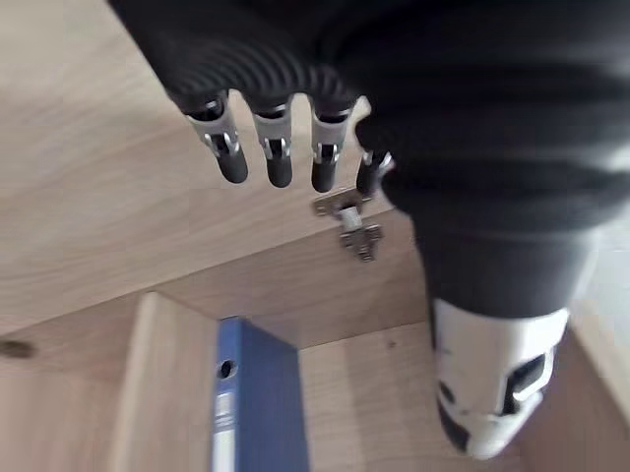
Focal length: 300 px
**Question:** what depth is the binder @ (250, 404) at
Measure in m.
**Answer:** About 0.40 m.

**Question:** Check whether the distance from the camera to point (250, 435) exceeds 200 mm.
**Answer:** Yep

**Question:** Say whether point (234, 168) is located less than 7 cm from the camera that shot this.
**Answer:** Nope

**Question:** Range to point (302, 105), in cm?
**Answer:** 18 cm from the camera.

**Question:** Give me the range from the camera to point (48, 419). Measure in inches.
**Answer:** Depth: 20 in.

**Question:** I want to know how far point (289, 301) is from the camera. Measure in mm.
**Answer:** I'd estimate 382 mm.

